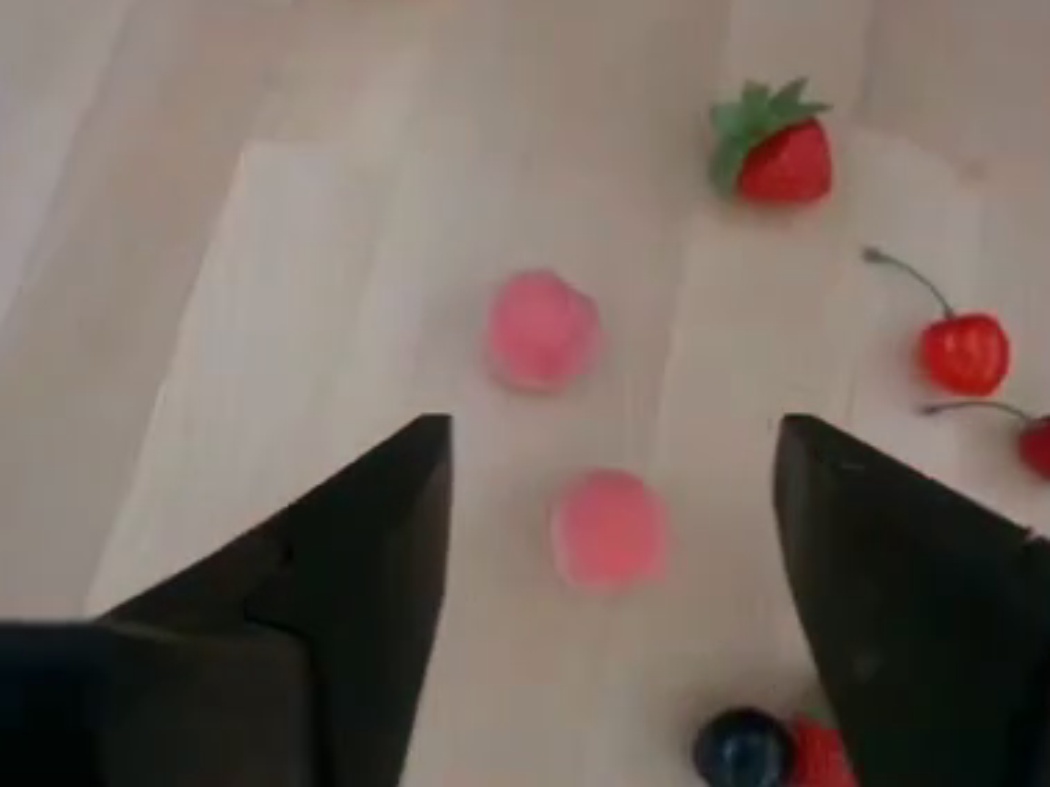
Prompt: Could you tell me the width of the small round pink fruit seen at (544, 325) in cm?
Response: Maybe 3.1cm.

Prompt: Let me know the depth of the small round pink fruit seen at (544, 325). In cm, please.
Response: The small round pink fruit seen at (544, 325) sits about 24.3cm away.

